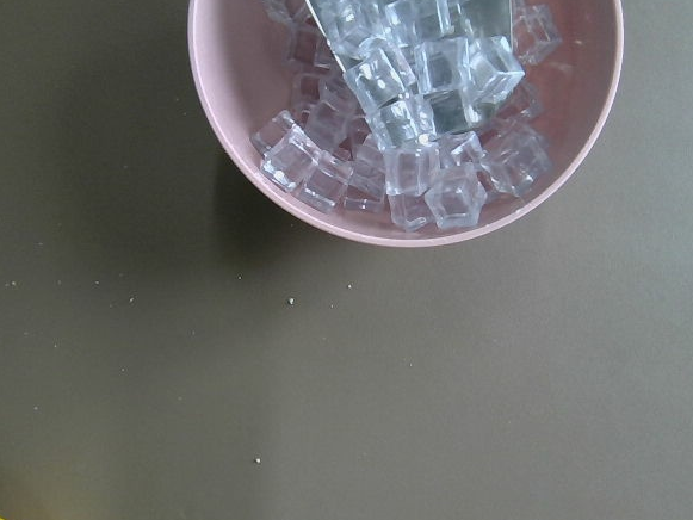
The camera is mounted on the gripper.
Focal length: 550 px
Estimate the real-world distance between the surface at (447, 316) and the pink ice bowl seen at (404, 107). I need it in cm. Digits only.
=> 14.0
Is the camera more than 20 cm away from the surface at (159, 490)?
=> yes
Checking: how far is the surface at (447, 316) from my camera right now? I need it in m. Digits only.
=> 0.347
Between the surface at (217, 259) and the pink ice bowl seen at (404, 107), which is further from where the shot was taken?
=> surface at (217, 259)
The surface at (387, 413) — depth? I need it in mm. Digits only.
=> 344
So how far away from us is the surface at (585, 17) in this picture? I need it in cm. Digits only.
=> 28.0
